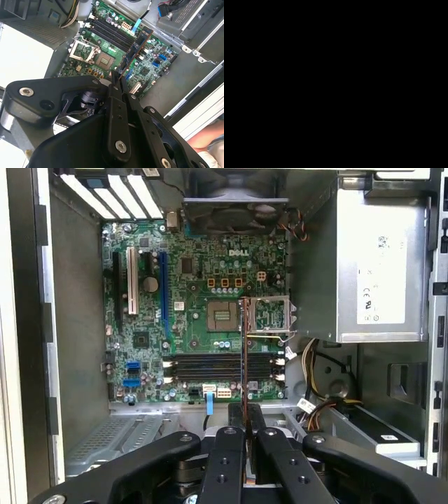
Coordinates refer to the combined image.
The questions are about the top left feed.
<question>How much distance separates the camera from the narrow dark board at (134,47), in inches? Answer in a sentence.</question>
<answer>The estimated depth of the narrow dark board at (134,47) from the camera is 5.7 in.</answer>
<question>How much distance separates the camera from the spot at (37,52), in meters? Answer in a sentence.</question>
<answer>Looking through the camera, the spot at (37,52) is about 0.219 m away.</answer>
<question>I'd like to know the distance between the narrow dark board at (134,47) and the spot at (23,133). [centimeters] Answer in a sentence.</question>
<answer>distance from the narrow dark board at (134,47) to the spot at (23,133) is roughly 12.1 cm</answer>
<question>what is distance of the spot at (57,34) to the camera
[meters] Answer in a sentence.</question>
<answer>From the lens, the spot at (57,34) is about 0.278 m away.</answer>
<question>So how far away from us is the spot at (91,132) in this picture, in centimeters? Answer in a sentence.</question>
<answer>Relative to the camera, the spot at (91,132) sits at a depth of 7.2 cm.</answer>
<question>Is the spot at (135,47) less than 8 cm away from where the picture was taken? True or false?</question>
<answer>False</answer>
